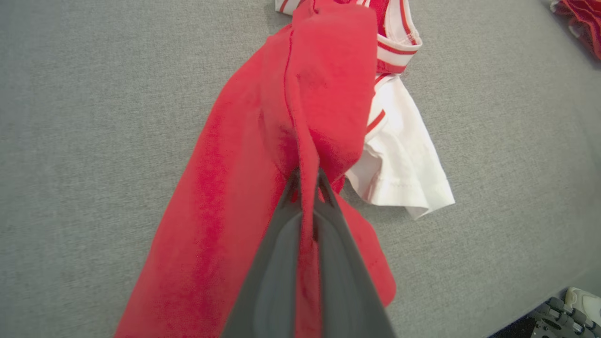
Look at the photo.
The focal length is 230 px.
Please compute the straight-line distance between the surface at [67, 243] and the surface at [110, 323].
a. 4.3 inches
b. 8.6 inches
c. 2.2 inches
c
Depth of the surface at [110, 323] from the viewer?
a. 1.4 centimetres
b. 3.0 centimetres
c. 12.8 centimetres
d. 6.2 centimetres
c
